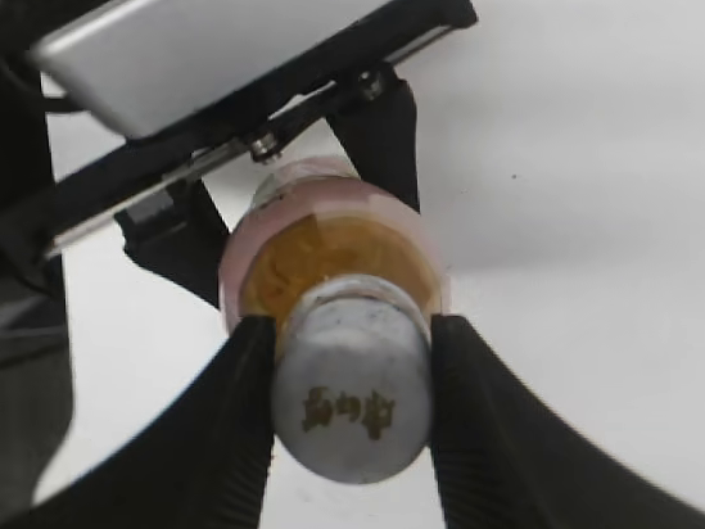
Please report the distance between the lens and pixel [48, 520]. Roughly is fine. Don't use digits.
Six centimetres
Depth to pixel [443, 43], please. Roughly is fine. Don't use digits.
Thirty-one centimetres
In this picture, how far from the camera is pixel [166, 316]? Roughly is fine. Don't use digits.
Thirty-three centimetres
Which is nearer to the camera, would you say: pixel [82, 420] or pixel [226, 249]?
Pixel [226, 249]
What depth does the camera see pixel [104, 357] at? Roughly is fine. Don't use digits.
Thirty-three centimetres
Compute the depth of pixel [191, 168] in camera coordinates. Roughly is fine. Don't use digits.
Eighteen centimetres
